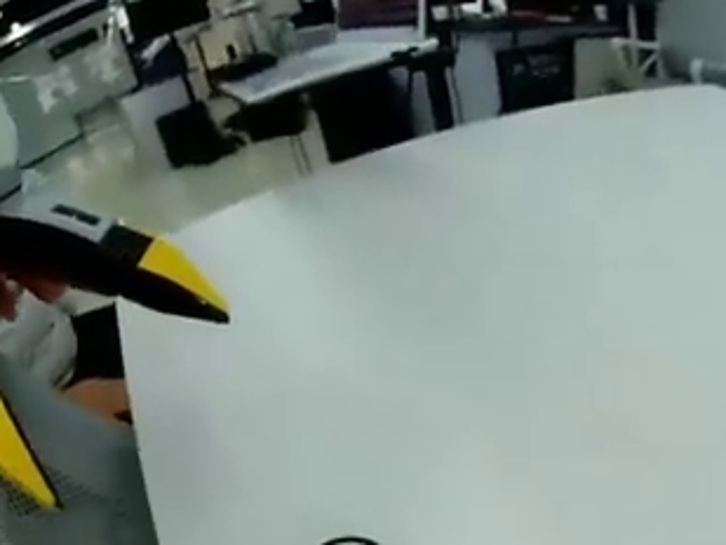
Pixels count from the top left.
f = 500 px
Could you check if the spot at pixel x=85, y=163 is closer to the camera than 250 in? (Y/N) Y.
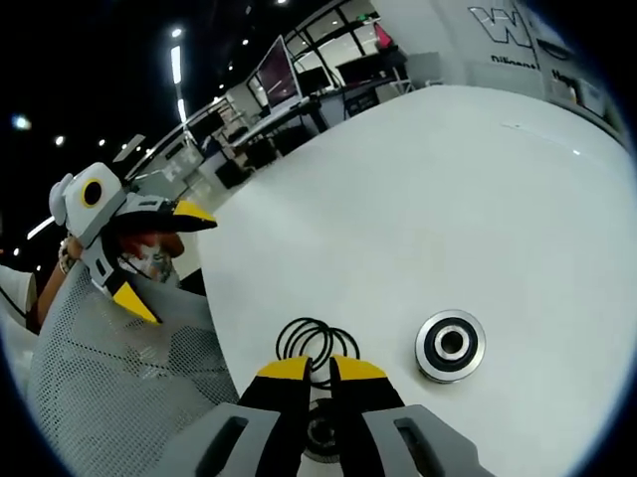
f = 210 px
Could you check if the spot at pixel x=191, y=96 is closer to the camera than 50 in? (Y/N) N.
